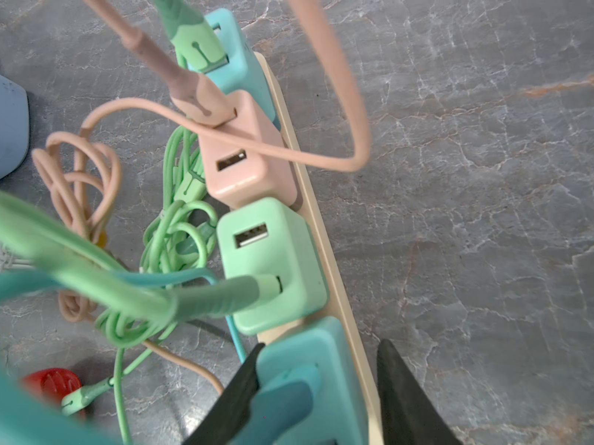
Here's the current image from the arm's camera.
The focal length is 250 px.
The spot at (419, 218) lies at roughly 143 millimeters from the camera.
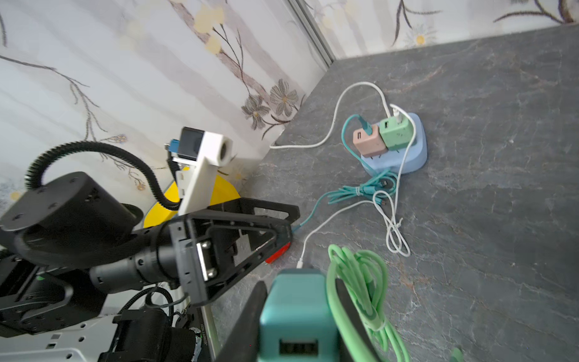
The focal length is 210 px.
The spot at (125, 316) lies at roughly 364 millimeters from the camera.
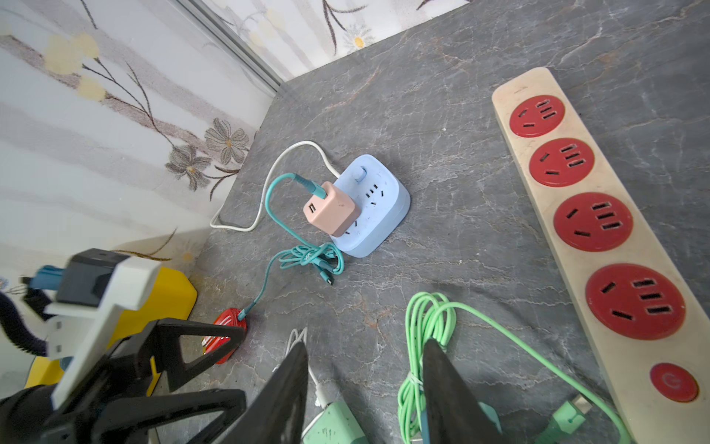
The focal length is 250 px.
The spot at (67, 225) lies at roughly 470 millimeters from the camera.
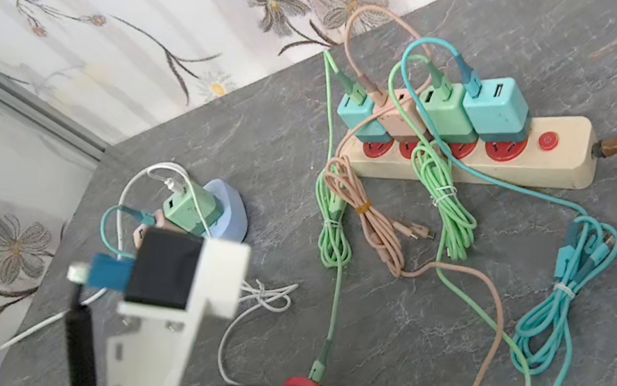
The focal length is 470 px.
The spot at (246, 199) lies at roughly 609 millimeters from the camera.
